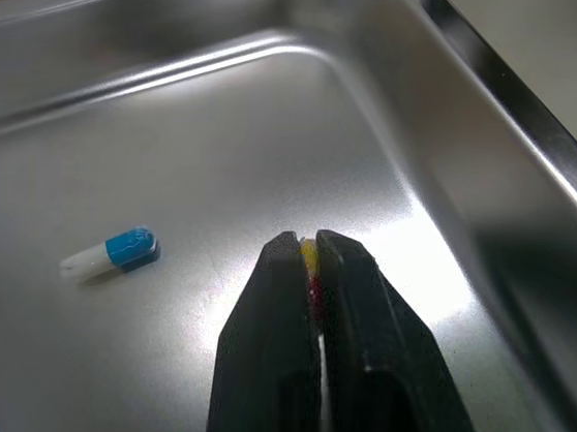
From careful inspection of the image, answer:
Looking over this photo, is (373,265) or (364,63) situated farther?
(364,63)

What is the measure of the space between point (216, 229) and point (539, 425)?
0.084 metres

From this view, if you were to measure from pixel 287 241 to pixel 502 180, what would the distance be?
0.053 metres

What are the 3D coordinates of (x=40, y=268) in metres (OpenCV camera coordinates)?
(-0.066, 0.014, 0.105)

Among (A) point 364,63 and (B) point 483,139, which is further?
(A) point 364,63

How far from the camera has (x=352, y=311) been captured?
69 millimetres

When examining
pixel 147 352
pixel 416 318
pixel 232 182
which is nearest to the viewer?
pixel 416 318

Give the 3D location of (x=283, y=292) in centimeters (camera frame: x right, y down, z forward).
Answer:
(-0.1, 1.4, 7.4)

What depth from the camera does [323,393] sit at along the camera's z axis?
8.4cm

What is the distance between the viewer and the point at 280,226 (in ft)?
0.357

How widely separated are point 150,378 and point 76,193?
0.058 m

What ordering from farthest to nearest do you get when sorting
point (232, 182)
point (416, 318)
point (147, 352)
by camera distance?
point (232, 182), point (147, 352), point (416, 318)

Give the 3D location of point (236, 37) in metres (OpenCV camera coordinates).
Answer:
(-0.018, -0.061, 0.136)

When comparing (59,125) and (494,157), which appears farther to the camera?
(59,125)

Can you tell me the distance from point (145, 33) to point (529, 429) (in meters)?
0.149

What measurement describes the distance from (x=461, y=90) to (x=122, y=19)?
4.20 inches

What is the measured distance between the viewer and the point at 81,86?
0.435 feet

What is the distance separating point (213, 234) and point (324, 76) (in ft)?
0.209

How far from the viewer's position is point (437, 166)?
11.0 cm

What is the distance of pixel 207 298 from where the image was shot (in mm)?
101

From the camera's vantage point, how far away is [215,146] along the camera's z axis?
121mm

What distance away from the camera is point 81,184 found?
117 mm

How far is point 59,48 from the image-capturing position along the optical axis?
12.8 centimetres
